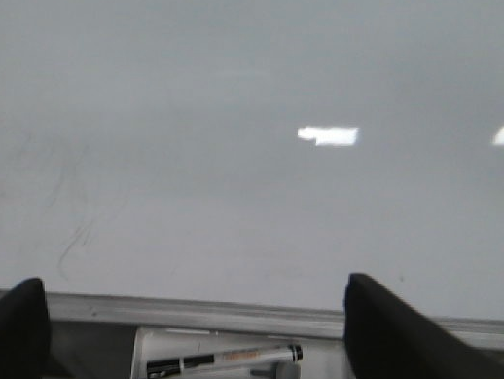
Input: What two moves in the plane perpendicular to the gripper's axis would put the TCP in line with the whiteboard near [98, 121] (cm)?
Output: 6 centimeters left; 0 centimeters up
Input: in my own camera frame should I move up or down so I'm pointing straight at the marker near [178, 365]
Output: down
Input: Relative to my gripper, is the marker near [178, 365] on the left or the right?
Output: left
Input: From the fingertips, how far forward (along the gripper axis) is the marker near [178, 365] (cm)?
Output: 25 centimeters
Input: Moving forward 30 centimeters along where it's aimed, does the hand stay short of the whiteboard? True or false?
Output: false
